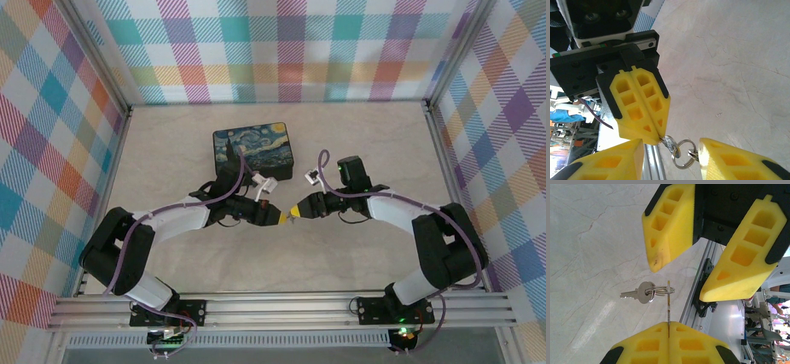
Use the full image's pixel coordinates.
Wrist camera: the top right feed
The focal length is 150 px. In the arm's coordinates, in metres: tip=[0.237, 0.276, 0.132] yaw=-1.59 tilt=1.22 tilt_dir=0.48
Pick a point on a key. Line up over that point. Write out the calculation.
Key: at (670, 144)
Where the gripper would land: (678, 146)
Offset right in the image: about -0.007 m
Offset up in the image: about 0.003 m
Image right, in the arm's axes = (cos(yaw), sin(yaw)) = (cos(-1.59), sin(-1.59)) = (-0.019, -1.000)
Image up, in the arm's axes = (-sin(yaw), cos(yaw)) = (1.000, -0.019)
Move = offset right * image right + offset up * image up = -0.007 * (-0.019, -1.000) + 0.003 * (1.000, -0.019) = (0.003, 0.007) m
Goal = tip + move = (0.237, 0.276) + (0.003, 0.007) = (0.240, 0.283) m
Distance to move = sqrt(0.003^2 + 0.007^2) = 0.008 m
Lined up to begin with (within 0.02 m)? 0.008 < 0.02, so yes
